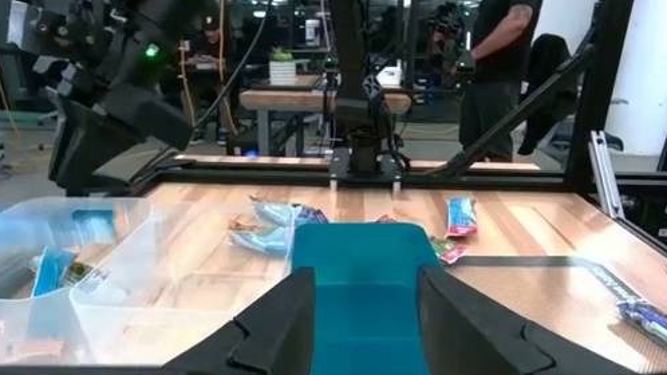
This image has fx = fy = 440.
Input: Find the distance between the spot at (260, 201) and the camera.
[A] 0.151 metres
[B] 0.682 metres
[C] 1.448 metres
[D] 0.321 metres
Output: [B]
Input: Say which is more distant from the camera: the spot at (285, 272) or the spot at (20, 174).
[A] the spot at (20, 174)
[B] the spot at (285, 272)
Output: [A]
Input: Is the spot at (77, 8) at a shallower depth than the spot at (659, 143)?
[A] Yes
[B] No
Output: [A]
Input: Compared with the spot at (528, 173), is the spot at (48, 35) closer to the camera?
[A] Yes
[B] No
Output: [A]
